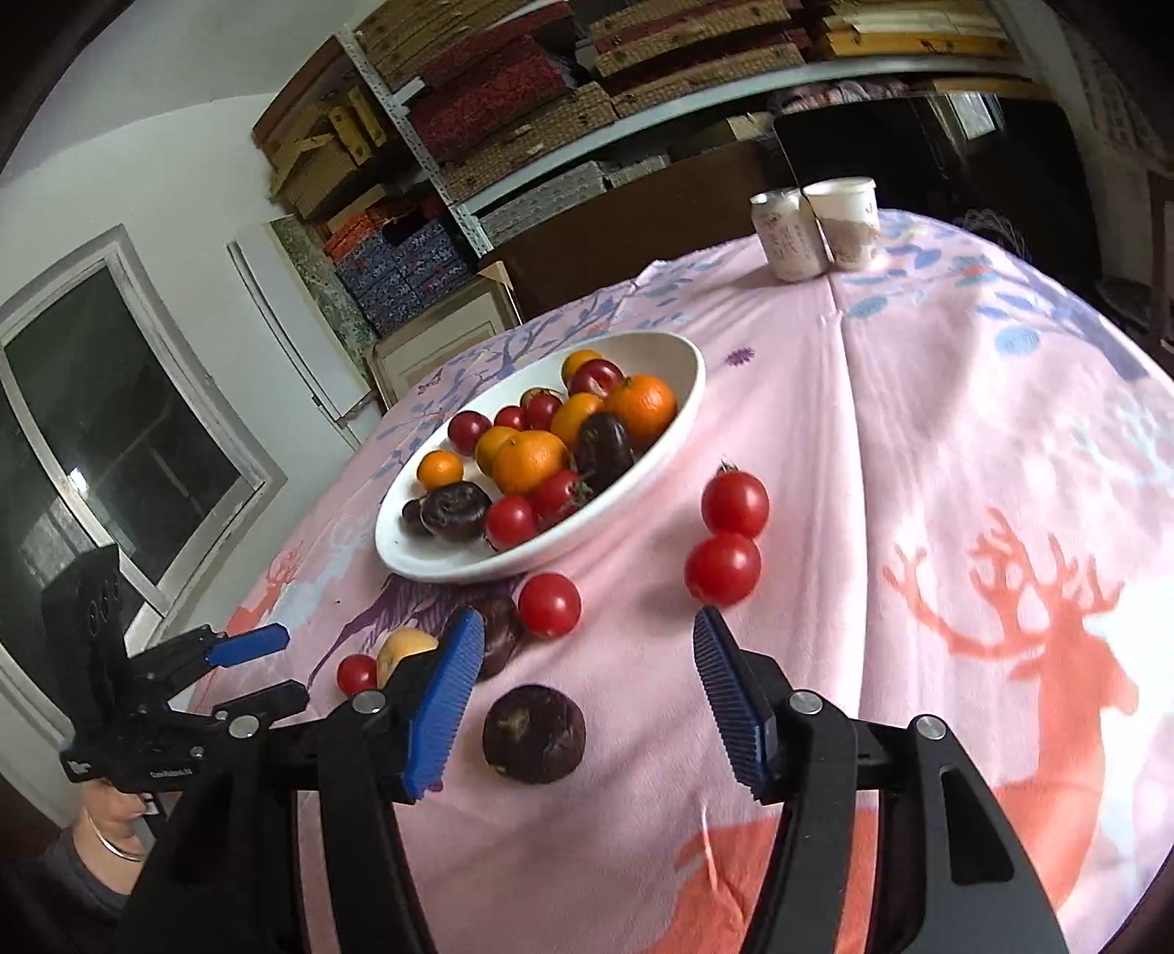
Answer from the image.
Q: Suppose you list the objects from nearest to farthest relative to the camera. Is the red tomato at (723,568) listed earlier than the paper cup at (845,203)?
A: Yes
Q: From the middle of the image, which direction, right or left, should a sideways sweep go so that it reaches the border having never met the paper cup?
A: Left
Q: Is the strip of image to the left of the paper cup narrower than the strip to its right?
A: No
